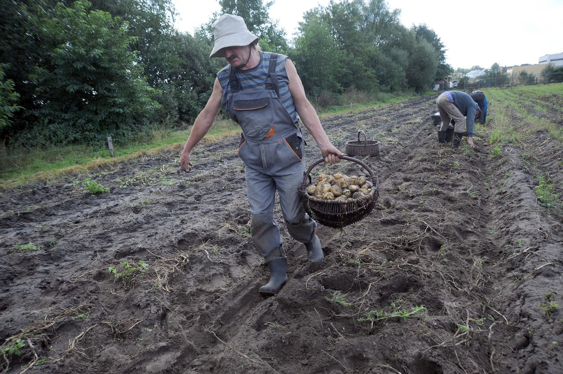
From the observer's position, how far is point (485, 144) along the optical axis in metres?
9.02

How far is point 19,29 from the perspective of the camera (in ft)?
35.2

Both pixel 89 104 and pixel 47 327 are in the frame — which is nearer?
pixel 47 327

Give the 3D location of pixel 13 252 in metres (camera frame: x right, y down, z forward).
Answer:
(-3.14, 0.77, 4.02)

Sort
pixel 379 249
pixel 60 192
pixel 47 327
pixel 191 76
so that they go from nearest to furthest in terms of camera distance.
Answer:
1. pixel 47 327
2. pixel 379 249
3. pixel 60 192
4. pixel 191 76

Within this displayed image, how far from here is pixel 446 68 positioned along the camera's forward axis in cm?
5753

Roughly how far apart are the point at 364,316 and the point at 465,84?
201 ft

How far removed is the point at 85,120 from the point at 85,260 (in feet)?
30.6

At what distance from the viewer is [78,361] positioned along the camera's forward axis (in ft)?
7.95

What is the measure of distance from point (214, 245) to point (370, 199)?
2.04 meters

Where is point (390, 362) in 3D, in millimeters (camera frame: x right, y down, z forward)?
(702, 1133, 2213)

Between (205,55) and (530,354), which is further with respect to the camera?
(205,55)

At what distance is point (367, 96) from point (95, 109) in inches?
927

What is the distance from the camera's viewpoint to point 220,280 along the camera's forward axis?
3408 millimetres

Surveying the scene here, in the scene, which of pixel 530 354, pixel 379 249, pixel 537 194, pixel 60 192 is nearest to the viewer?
pixel 530 354

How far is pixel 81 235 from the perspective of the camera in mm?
4520

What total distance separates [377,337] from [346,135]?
951 cm

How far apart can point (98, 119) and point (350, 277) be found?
36.8 ft

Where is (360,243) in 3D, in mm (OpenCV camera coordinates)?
(893, 644, 3879)

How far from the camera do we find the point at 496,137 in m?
9.15

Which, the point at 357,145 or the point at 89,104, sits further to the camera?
the point at 89,104

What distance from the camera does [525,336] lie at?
246 centimetres

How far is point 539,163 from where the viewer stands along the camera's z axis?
7.06m
